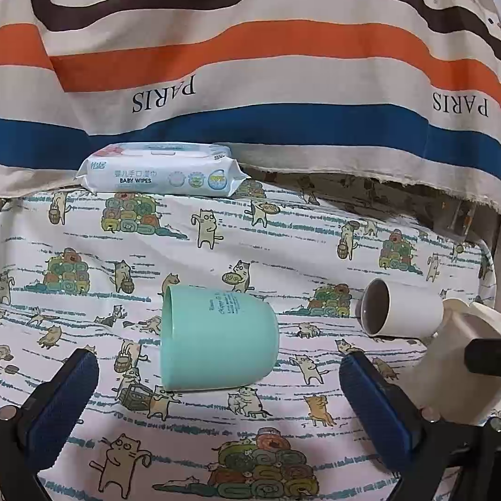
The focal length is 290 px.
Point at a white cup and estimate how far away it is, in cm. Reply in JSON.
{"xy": [393, 309], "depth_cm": 31.7}
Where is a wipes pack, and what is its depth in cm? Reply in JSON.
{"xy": [167, 168], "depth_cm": 33.1}
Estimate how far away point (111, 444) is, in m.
0.169
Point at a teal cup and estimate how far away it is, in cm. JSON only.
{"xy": [219, 339], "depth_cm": 20.7}
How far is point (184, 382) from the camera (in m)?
0.208
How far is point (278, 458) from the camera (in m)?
0.174
